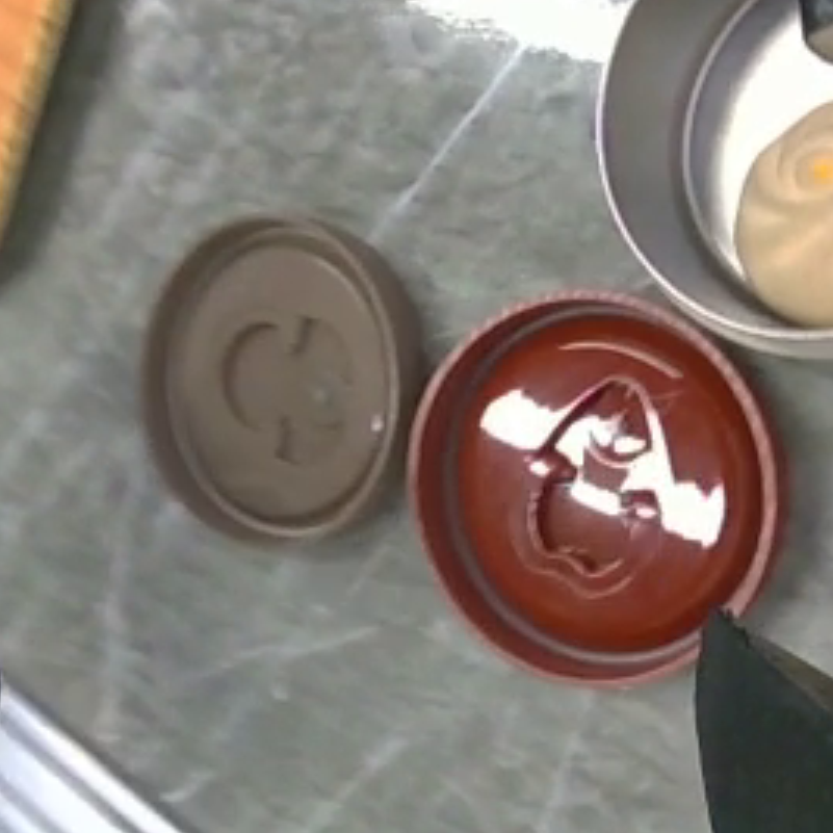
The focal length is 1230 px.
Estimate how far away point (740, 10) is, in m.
0.327
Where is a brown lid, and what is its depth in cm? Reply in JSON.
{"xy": [285, 332], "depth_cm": 43.1}
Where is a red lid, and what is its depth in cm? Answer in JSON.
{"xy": [591, 457], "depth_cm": 37.1}
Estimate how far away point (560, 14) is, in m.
0.370
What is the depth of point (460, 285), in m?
0.398
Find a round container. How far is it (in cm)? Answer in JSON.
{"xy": [709, 79], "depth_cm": 33.5}
